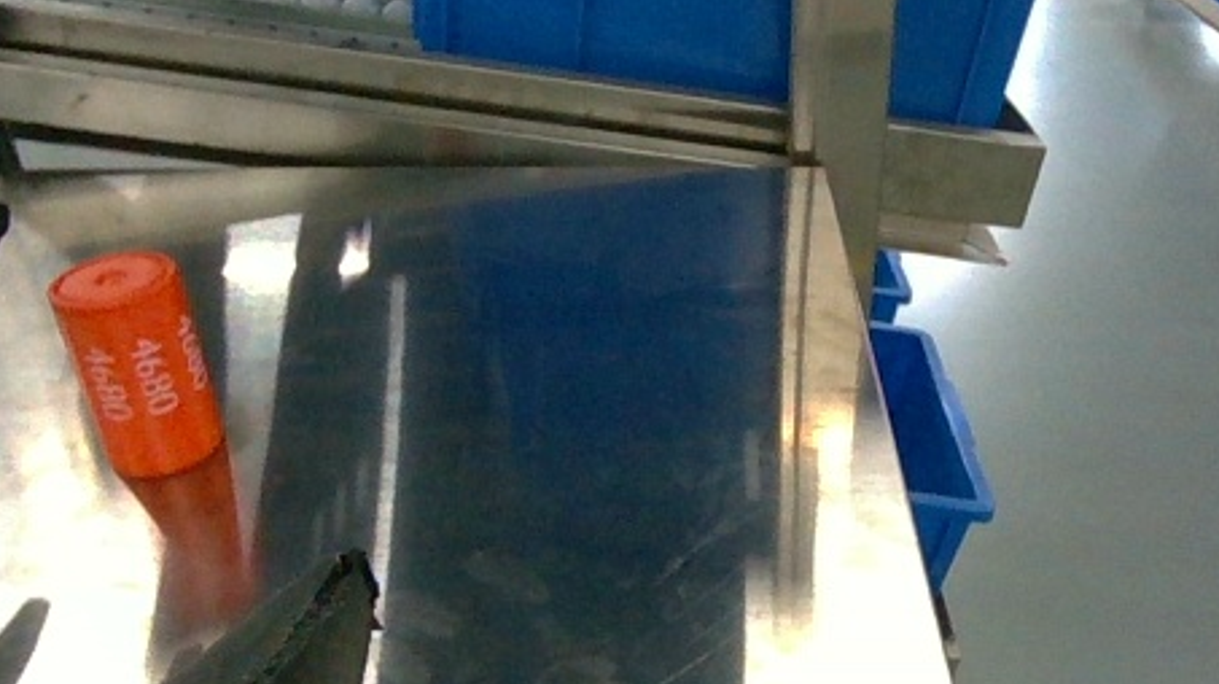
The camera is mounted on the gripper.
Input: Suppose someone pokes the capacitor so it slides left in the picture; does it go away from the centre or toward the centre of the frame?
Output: away from the centre
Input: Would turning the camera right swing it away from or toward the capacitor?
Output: away from
